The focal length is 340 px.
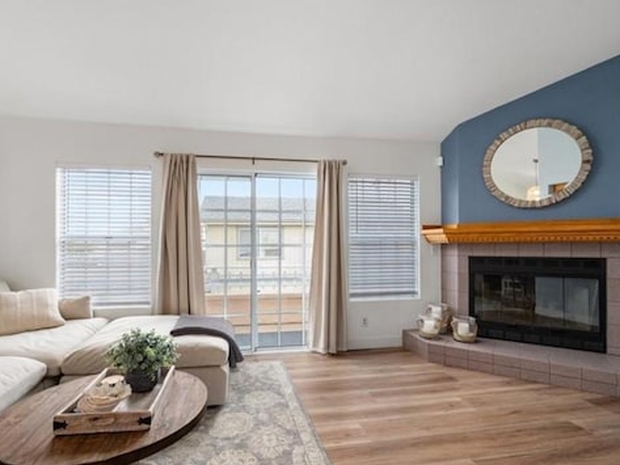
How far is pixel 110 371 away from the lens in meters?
1.70

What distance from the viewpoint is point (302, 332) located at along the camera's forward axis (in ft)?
13.0

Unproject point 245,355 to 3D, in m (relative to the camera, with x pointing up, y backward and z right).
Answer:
(-1.32, -3.51, -0.70)

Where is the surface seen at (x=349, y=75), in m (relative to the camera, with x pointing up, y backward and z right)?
(1.36, -3.03, 0.32)

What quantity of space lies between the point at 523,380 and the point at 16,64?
16.2 feet

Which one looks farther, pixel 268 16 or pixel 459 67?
pixel 459 67

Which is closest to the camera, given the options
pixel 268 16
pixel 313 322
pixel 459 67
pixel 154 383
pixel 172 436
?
pixel 172 436

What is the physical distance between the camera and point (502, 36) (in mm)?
2763

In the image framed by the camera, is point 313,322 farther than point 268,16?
Yes

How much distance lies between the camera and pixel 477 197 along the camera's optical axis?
3.79 m

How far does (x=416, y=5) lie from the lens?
7.99 feet

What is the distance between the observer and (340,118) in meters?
3.58

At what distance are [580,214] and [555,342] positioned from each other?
1221mm

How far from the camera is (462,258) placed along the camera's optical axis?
12.8 feet

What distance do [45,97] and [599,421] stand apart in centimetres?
497

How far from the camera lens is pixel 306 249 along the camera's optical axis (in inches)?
152

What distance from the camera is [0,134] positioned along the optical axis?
119 inches

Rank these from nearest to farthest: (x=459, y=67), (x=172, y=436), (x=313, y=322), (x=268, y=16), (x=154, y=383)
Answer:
(x=172, y=436) → (x=154, y=383) → (x=268, y=16) → (x=459, y=67) → (x=313, y=322)

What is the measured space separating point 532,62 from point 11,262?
5.05 m

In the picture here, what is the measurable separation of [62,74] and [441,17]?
297cm

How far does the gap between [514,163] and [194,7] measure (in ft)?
10.5

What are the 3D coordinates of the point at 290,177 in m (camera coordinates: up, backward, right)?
(0.61, -3.85, -0.24)

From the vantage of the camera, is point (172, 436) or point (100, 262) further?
point (100, 262)
